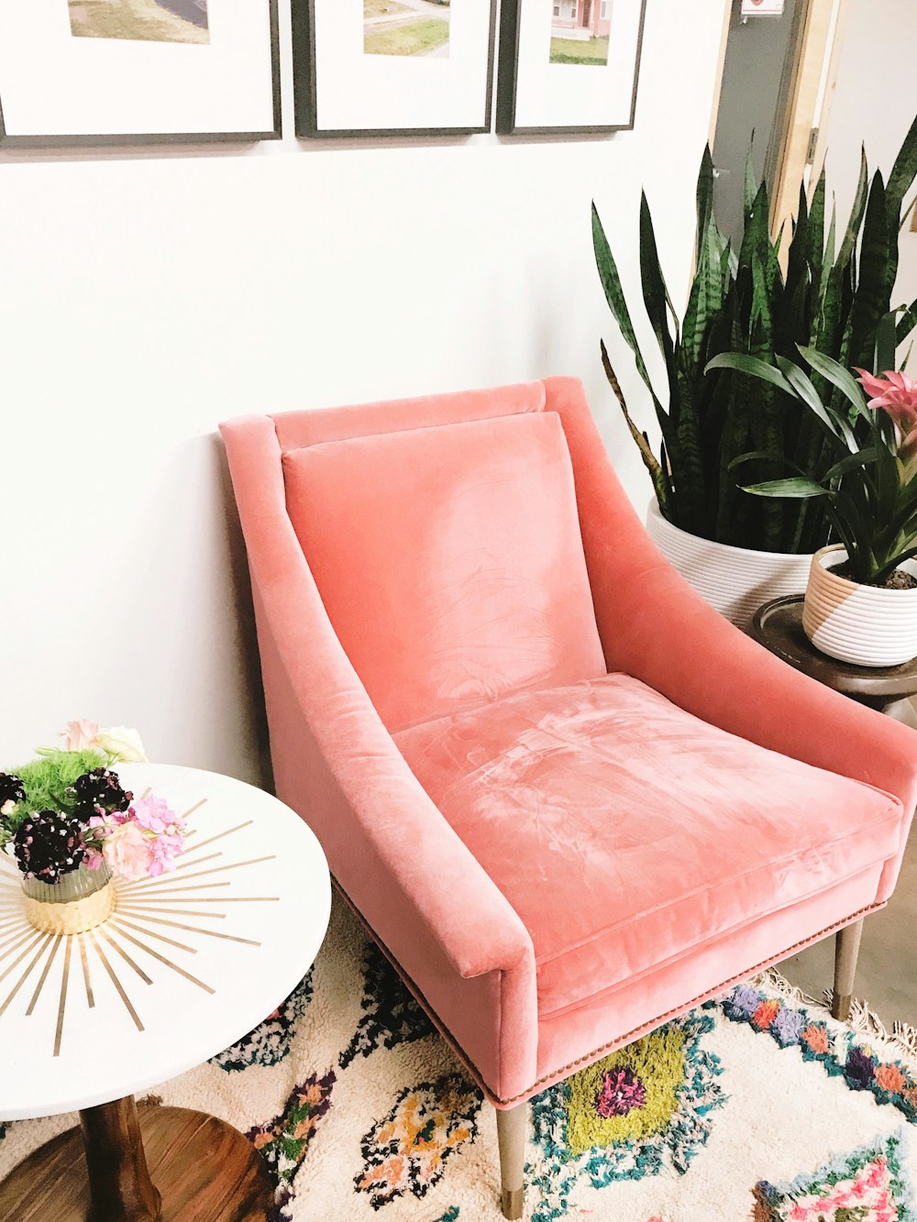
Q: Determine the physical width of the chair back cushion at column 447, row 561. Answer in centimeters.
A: 54.9
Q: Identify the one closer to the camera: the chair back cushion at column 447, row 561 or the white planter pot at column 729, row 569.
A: chair back cushion
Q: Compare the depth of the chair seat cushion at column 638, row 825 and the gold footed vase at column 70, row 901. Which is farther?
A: chair seat cushion
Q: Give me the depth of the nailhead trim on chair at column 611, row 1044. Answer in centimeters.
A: 207.3
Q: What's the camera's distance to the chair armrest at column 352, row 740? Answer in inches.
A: 82.5
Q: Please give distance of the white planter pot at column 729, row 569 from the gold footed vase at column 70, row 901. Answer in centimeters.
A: 158.5
